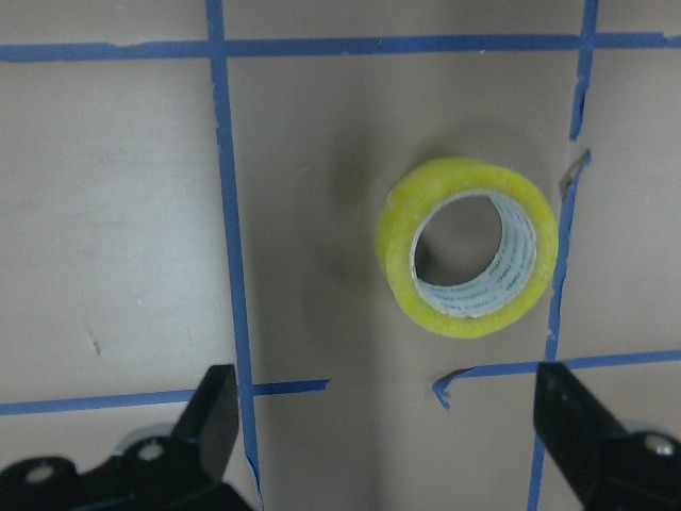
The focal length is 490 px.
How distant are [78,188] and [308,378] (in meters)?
0.20

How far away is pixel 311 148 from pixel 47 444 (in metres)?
0.29

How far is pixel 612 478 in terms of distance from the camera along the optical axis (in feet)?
0.32

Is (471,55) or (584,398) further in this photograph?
(471,55)

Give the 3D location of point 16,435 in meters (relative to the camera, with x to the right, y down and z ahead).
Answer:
(-0.237, 0.130, 0.356)

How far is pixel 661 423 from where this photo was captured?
403mm

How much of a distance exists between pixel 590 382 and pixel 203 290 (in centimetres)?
30.4

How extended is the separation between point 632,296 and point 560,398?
29.9cm

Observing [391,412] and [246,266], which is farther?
[391,412]

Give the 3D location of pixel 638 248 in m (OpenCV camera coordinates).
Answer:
(0.218, -0.007, 0.363)

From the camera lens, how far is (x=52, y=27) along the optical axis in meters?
0.29

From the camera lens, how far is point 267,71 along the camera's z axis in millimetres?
312

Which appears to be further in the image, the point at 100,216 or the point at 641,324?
the point at 641,324

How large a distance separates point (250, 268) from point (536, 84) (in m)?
0.23

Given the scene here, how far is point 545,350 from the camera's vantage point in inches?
14.87

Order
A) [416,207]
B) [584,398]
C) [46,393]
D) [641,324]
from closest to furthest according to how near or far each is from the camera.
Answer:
1. [584,398]
2. [416,207]
3. [46,393]
4. [641,324]

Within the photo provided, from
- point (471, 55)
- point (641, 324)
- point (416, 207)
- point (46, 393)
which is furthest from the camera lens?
point (641, 324)

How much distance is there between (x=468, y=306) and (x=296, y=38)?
20.7 centimetres

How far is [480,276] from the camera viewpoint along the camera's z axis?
1.165ft

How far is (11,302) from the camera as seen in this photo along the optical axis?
333 mm

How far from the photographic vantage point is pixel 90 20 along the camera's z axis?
11.63 inches

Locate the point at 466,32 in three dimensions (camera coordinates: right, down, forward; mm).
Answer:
(79, -145, 318)

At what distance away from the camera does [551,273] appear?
0.33 metres
